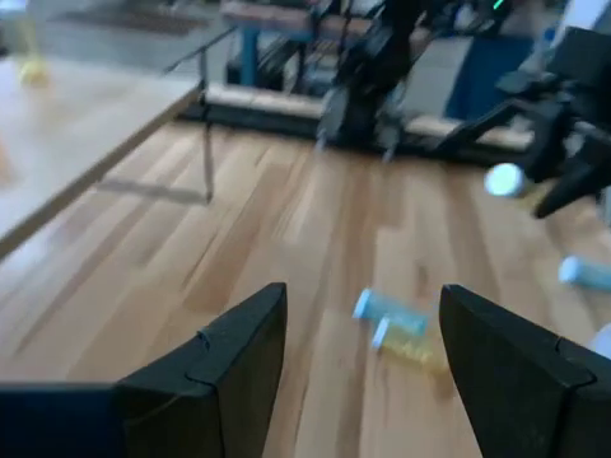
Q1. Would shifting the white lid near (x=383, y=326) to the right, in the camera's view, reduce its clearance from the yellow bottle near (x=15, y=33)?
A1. no

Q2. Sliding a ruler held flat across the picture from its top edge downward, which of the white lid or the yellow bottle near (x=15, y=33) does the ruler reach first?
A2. the yellow bottle

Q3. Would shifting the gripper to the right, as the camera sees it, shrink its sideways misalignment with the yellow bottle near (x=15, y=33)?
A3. no

